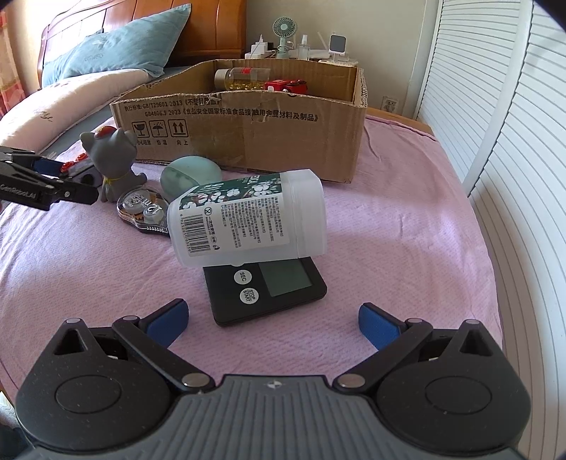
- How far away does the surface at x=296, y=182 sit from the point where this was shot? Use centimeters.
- 12.9 cm
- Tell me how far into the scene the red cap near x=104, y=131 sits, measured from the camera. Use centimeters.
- 17.4 cm
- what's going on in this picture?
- a gripper with blue pads reaches over a pink cloth where a white container, a black box and other small items sit in front of an open cardboard box.
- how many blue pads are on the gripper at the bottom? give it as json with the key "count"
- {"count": 2}
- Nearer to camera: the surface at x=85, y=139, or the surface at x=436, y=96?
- the surface at x=85, y=139
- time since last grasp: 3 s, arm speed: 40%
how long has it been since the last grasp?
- 3 s
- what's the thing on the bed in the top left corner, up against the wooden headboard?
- a blue pillow
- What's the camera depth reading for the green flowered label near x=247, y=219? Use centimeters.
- 12.8 cm
